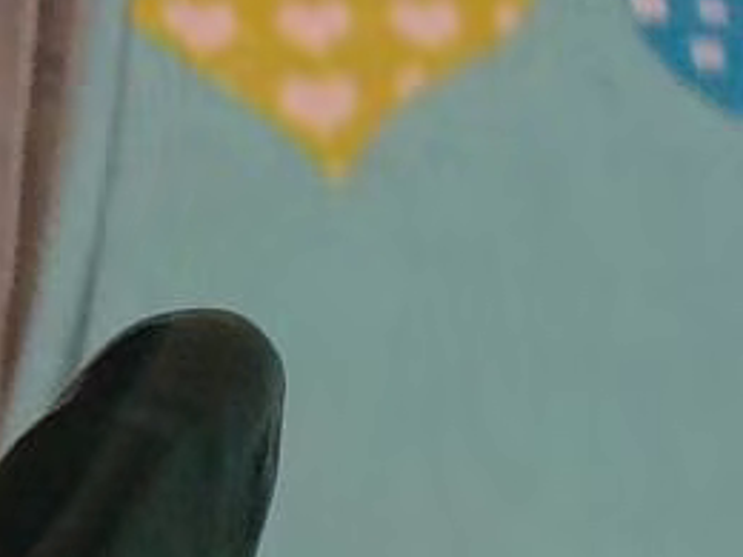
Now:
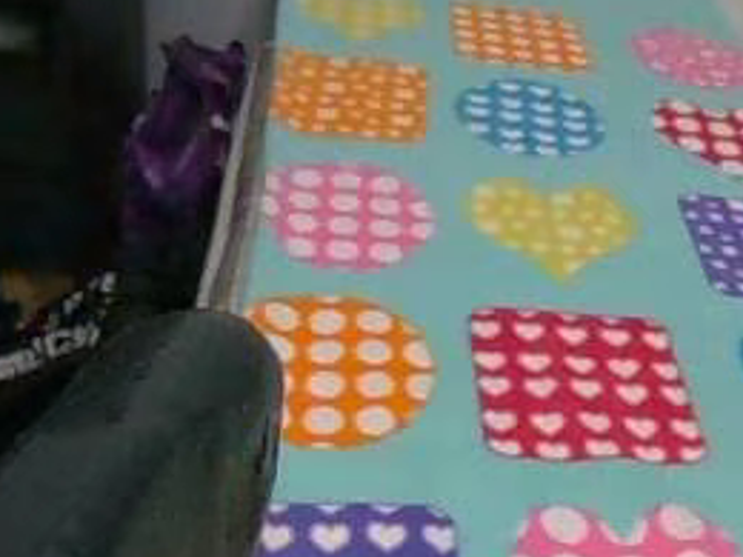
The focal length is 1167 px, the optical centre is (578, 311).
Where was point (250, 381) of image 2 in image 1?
on the gripper
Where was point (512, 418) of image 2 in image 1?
out of view
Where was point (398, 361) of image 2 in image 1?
out of view
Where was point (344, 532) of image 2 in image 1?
out of view
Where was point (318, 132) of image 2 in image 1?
out of view
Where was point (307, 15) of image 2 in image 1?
out of view
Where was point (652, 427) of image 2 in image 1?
out of view
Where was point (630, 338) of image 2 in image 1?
out of view
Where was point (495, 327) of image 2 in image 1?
out of view
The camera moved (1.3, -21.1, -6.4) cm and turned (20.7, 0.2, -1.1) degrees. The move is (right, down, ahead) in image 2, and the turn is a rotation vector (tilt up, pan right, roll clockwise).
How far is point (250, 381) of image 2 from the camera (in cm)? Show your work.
In image 1: it moves with the camera, so can't triangulate
Estimated depth ~ 9.2 cm
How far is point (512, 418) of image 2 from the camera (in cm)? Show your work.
In image 1: out of view, so can't triangulate
Estimated depth ~ 67.1 cm
